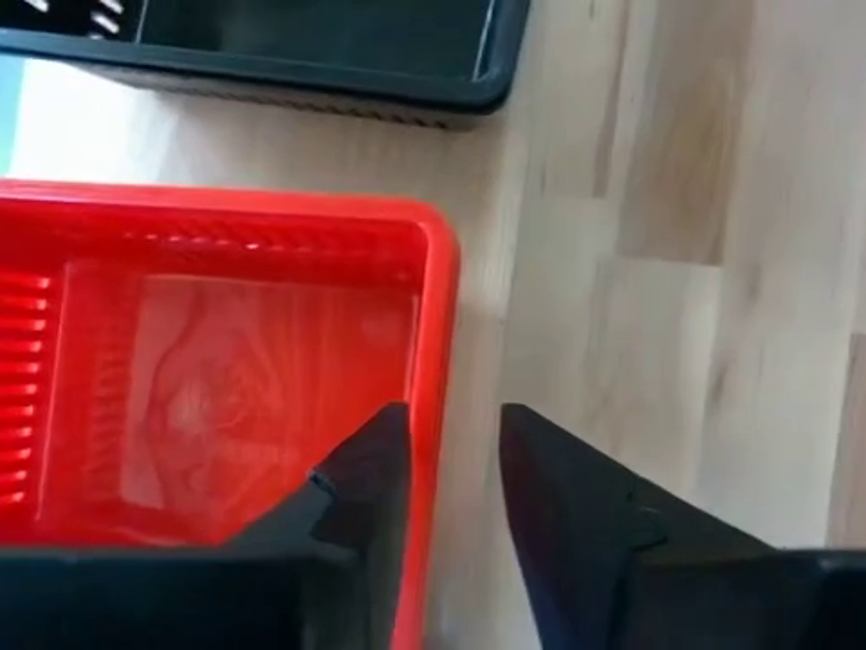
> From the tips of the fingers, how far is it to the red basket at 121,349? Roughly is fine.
About 145 mm.
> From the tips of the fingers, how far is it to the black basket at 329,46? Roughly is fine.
About 199 mm.
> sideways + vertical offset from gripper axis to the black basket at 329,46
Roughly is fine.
Left 46 mm and up 84 mm.
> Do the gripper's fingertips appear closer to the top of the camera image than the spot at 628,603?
Yes.
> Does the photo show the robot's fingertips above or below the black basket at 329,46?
Below.
